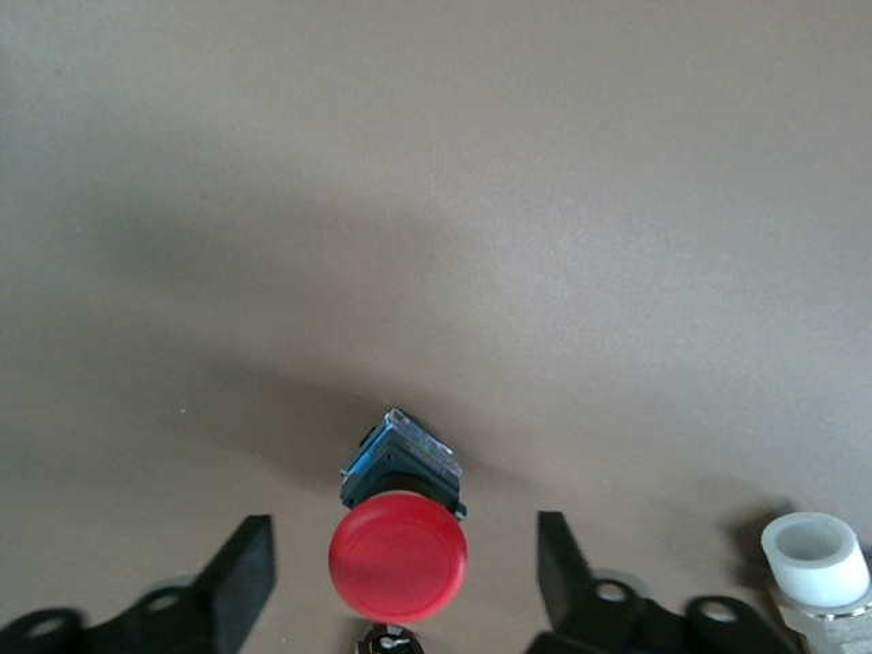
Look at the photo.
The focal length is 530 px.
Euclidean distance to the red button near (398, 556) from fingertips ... 2.4 centimeters
